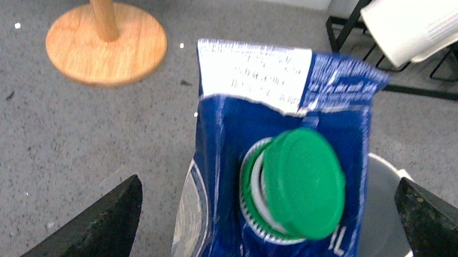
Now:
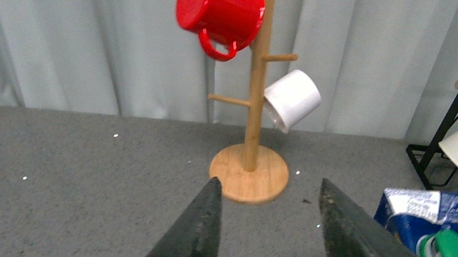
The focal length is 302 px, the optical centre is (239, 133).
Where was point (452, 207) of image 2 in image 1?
[331, 83]
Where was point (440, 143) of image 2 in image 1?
[362, 10]
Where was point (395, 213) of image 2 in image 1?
[204, 93]
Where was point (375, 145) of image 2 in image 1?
[290, 15]
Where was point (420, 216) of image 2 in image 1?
[258, 101]
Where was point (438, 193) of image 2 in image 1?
[308, 54]
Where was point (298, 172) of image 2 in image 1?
[182, 45]
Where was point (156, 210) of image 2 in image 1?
out of view
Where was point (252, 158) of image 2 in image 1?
[105, 20]
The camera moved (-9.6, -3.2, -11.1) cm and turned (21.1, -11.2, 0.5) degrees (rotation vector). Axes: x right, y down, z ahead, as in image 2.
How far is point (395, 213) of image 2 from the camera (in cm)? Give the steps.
Match in image 1: (204, 93)
Lens distortion: small
Without the rotation = (204, 93) rotated by (-21.1, 11.2, -0.5) degrees = (264, 206)
Parallax in x = 264 - 395 = -131 px
Pixels from centre = 264 - 239 = 25 px
Depth = (focal length * move right - pixels from centre * move ahead) / parallax = (302 * (-9.6) - 25 * (-11.1)) / (-131) = (-2899.2 - (-277.5)) / (-131) = -2621.7 / (-131) = 20.0 cm
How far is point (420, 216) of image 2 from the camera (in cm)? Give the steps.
Match in image 1: (258, 101)
Lens distortion: small
Without the rotation = (258, 101) rotated by (-21.1, 11.2, -0.5) degrees = (321, 215)
Parallax in x = 321 - 420 = -99 px
Pixels from centre = 321 - 239 = 82 px
Depth = (focal length * move right - pixels from centre * move ahead) / parallax = (302 * (-9.6) - 82 * (-11.1)) / (-99) = (-2899.2 - (-910.2)) / (-99) = -1989 / (-99) = 20.1 cm
